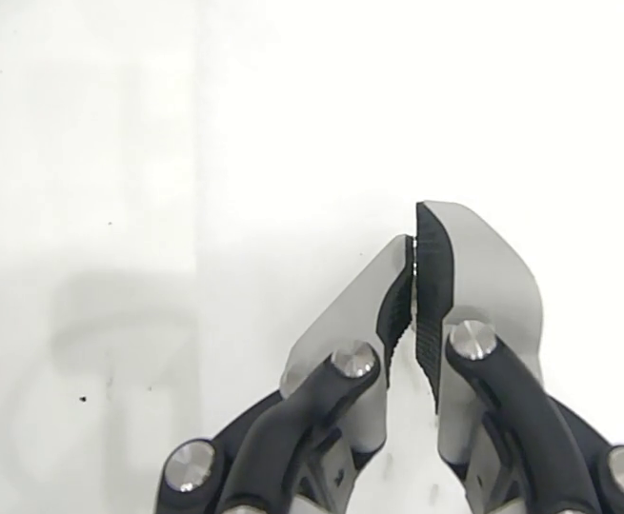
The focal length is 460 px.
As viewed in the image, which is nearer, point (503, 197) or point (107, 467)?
point (107, 467)

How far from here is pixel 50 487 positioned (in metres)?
0.18

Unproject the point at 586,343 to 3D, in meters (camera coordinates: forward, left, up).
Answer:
(0.203, -0.133, -0.041)

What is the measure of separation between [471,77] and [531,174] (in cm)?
5.6

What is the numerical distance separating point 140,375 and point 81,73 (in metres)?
0.12

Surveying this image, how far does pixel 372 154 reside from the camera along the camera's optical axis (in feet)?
0.65

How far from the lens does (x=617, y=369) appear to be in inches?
8.05

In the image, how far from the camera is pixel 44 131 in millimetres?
187

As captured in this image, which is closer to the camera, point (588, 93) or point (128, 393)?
point (128, 393)

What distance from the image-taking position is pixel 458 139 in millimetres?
202

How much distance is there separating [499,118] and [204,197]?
0.14 meters

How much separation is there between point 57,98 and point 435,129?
15.7 cm

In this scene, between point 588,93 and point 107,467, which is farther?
point 588,93

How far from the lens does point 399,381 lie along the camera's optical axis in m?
0.19

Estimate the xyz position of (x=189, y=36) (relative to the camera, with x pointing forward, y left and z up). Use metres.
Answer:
(0.193, 0.051, 0.093)

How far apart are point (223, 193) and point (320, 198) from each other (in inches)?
1.56

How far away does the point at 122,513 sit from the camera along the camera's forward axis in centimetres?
18.0

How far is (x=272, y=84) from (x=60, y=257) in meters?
0.11

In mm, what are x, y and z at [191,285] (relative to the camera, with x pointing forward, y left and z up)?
(188, 45, -9)

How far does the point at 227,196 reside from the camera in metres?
0.19

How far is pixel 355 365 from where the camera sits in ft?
0.28
